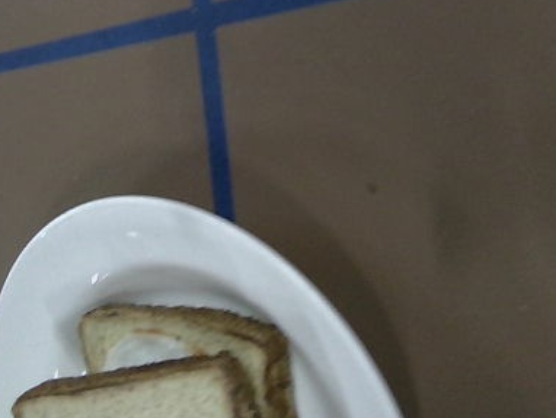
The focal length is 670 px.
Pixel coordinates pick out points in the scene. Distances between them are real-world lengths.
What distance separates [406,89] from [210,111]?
0.086 metres

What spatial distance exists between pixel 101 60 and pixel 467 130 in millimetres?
172

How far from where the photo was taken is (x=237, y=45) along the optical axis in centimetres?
27.4

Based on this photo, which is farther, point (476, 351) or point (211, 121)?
point (211, 121)

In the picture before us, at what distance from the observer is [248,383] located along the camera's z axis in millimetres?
250

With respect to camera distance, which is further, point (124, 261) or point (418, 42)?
point (124, 261)

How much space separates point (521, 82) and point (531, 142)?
0.065 ft

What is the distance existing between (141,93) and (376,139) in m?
0.114

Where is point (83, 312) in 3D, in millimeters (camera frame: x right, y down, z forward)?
(-94, 50, 321)

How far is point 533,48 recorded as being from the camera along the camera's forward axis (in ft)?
0.727

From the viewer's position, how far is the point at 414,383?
0.260m

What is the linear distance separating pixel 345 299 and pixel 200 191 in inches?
3.09

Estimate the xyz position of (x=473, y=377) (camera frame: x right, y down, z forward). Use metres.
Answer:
(0.068, 0.059, 0.248)

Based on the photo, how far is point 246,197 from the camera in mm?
283

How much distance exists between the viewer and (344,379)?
0.795 ft

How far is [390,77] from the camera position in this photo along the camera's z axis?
24.5 centimetres

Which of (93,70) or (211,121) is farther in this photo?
(93,70)

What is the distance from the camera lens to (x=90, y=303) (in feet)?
1.042

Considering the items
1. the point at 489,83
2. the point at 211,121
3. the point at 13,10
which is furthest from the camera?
the point at 13,10

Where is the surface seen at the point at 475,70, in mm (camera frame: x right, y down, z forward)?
(66, -47, 231)

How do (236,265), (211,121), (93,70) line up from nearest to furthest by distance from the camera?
(236,265) < (211,121) < (93,70)

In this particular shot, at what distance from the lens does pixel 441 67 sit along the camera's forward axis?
236mm

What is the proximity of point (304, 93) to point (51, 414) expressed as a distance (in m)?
0.165
